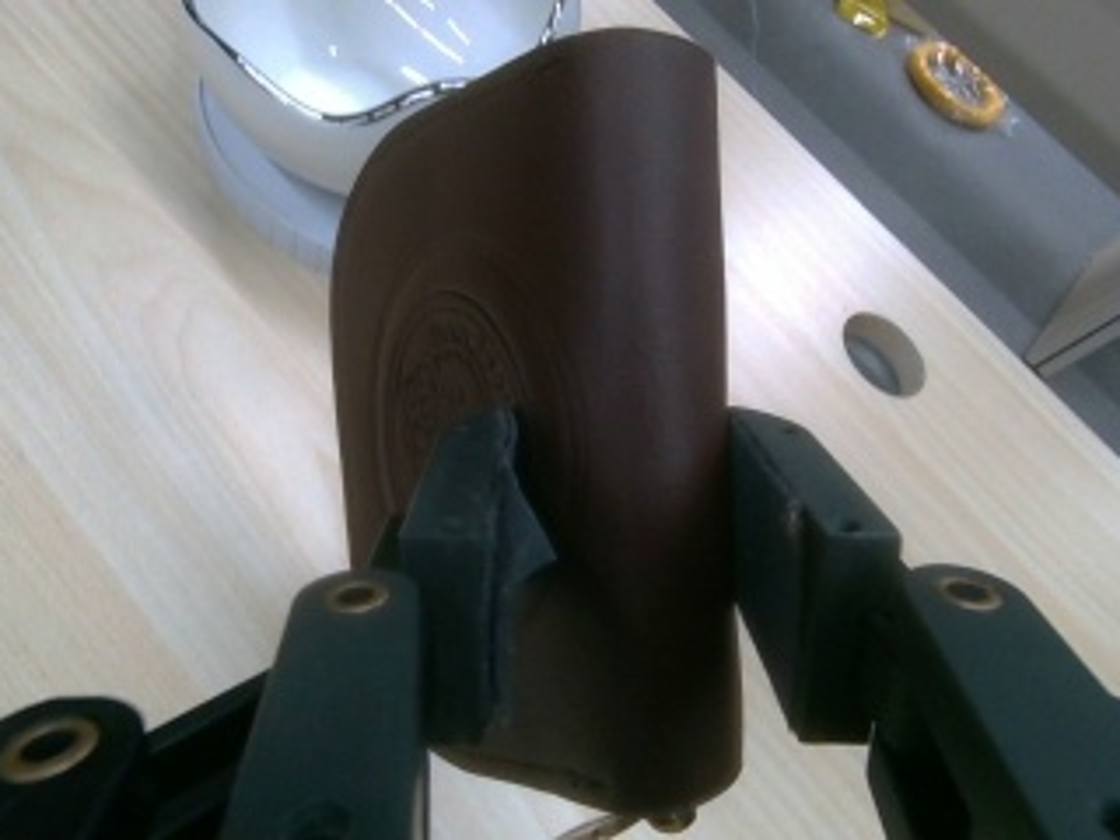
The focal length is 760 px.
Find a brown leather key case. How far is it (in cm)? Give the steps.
Location: (530, 260)
Opposite edges: (519, 60), (545, 784)
Size in the image = √((545 − 519)² + (784 − 60)²) = 724 px
Physical size ≈ 9.1 cm
Distance from the camera = focal length × physical size ÷ size in the image = 760 × 9.1 ÷ 724 = 9.6 cm
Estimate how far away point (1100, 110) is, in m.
1.298
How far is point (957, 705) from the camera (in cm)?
5.7
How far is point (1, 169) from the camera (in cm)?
26.0
